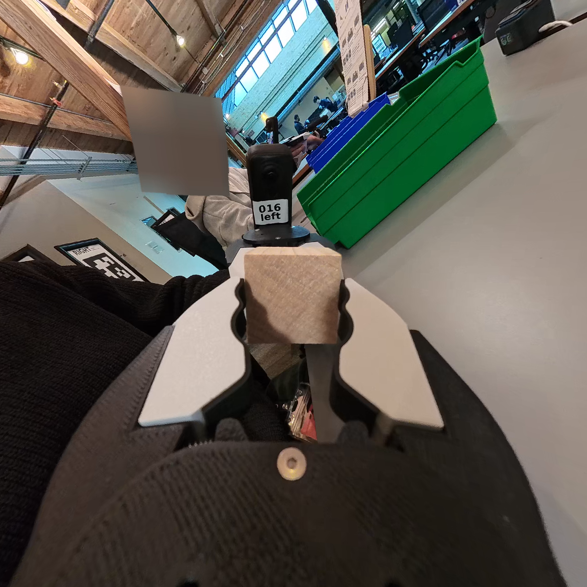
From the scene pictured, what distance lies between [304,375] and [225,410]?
0.329 m

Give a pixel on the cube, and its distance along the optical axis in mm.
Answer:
[292, 302], 134 mm

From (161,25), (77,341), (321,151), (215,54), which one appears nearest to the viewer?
(77,341)

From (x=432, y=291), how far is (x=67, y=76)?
2.353 m

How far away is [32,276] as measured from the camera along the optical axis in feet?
0.991

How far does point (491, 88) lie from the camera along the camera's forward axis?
0.437 m

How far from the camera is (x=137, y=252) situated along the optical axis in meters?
3.761

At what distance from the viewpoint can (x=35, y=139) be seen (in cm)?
289.3

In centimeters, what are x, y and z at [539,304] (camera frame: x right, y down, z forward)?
(15.5, 0.7, 15.5)

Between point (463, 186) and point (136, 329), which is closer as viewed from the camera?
point (463, 186)

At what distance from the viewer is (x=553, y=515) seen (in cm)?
10.0

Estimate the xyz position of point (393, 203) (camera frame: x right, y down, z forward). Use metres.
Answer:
(0.154, -0.138, 0.379)

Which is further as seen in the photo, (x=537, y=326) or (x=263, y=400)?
(x=263, y=400)

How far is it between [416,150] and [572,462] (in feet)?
1.200

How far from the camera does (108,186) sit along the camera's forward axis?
4.181m

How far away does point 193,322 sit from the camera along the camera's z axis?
94mm

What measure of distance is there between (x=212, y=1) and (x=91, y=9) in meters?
2.194

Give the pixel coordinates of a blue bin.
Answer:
(346, 136)

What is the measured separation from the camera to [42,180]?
130.14 inches
